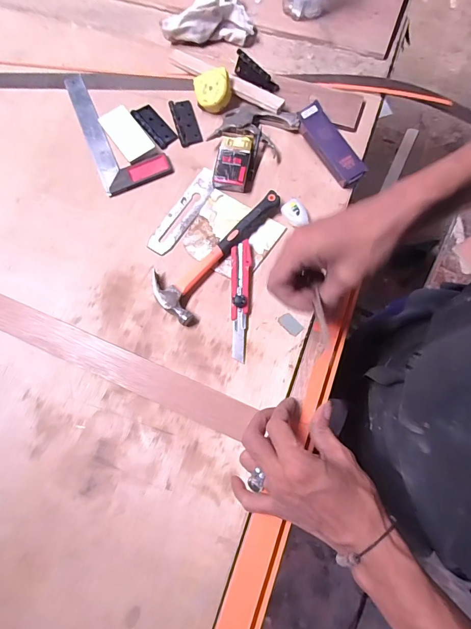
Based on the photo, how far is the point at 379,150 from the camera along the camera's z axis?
1.710 metres

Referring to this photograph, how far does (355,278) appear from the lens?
0.312 m

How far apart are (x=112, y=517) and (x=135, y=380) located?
191mm

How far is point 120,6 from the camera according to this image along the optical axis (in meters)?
0.795

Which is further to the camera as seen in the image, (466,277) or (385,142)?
(385,142)

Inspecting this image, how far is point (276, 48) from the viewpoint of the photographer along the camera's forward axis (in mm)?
757

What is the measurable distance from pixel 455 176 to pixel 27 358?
1.993ft

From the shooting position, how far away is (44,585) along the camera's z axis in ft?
1.582

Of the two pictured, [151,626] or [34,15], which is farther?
[34,15]

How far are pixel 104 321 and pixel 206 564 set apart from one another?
38.3cm

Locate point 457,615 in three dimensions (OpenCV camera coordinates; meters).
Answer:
(0.168, 0.227, 0.274)

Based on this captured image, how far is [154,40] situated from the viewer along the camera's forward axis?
779mm

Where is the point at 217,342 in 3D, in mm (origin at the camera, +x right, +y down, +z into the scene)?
(-28, 45, 575)

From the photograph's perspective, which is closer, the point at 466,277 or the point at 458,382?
the point at 458,382

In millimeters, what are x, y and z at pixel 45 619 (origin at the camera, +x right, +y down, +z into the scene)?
(-247, 395, 470)

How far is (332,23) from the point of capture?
0.746m

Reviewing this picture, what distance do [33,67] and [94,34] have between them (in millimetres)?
148

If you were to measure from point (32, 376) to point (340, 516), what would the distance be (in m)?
0.491

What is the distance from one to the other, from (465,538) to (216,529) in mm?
312

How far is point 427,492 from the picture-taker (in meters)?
0.363

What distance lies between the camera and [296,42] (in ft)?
2.465

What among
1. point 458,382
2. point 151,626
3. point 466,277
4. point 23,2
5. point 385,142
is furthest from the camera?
point 385,142

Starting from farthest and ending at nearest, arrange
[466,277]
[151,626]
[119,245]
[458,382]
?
[466,277]
[119,245]
[151,626]
[458,382]
